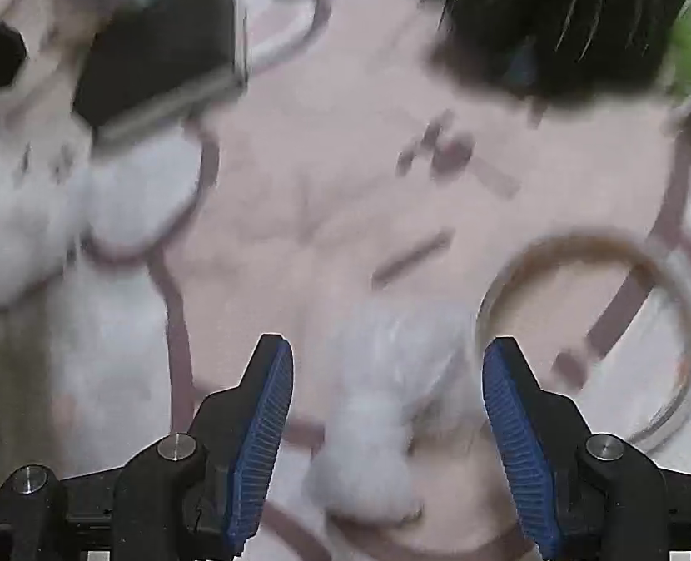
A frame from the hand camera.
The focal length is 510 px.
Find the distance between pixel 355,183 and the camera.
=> about 235mm
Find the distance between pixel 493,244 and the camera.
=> about 200mm
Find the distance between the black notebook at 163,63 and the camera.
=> about 273mm
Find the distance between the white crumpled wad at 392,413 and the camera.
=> about 180mm
